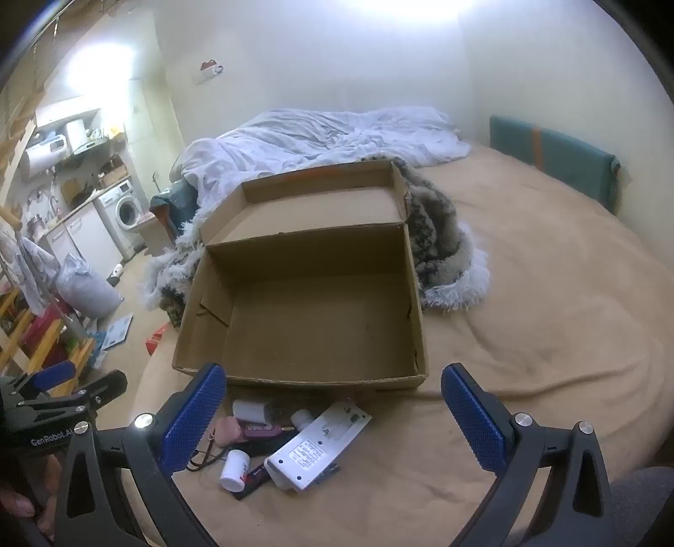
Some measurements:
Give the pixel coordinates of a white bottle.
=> <234, 467>
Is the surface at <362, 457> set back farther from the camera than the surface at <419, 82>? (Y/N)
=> N.
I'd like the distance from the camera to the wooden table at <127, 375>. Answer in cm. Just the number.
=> Not in this picture.
